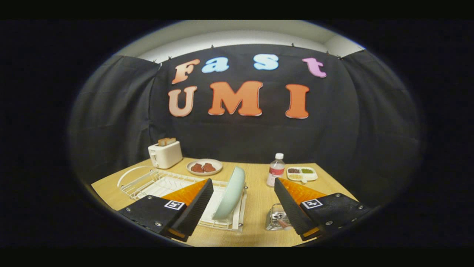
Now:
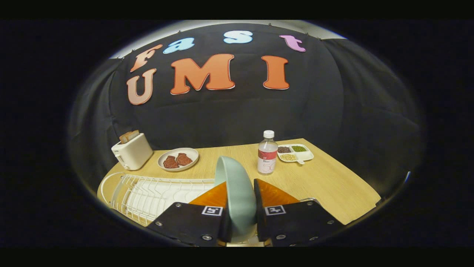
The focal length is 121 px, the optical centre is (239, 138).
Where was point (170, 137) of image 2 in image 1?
[200, 148]
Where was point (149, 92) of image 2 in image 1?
[190, 107]
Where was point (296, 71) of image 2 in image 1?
[316, 99]
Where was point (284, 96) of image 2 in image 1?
[303, 124]
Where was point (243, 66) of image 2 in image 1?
[269, 94]
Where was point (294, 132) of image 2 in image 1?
[307, 157]
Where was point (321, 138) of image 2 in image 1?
[334, 165]
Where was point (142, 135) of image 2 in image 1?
[178, 142]
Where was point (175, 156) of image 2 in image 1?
[202, 164]
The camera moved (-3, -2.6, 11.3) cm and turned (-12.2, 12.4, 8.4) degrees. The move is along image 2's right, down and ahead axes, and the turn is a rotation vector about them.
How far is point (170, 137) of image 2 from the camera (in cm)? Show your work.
Match in image 1: (200, 148)
Lens distortion: too large to triangulate
Estimated depth ≈ 65.4 cm
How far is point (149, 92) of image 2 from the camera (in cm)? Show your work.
Match in image 1: (190, 107)
Lens distortion: too large to triangulate
Estimated depth ≈ 51.8 cm
